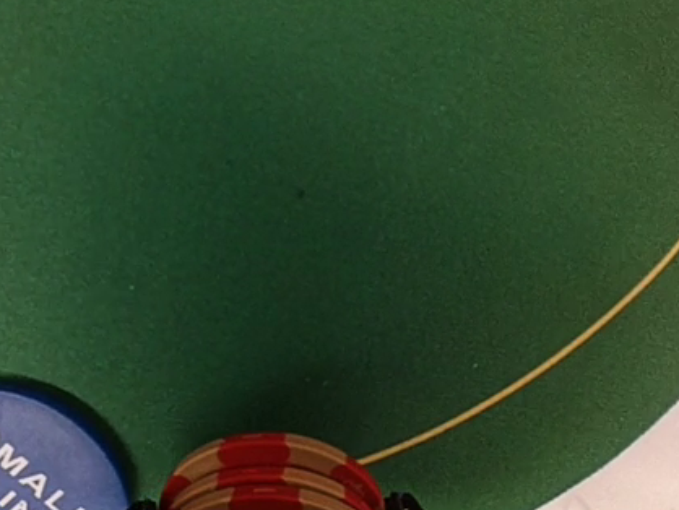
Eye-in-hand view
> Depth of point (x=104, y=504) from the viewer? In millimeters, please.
Somewhere near 99 millimeters.
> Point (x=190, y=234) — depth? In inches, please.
Maybe 3.7 inches.
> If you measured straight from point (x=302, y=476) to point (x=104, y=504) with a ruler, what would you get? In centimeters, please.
Just about 4.8 centimeters.
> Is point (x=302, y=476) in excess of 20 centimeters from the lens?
no
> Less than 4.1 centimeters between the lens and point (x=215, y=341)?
no
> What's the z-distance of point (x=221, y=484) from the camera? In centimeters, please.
Around 7.9 centimeters.
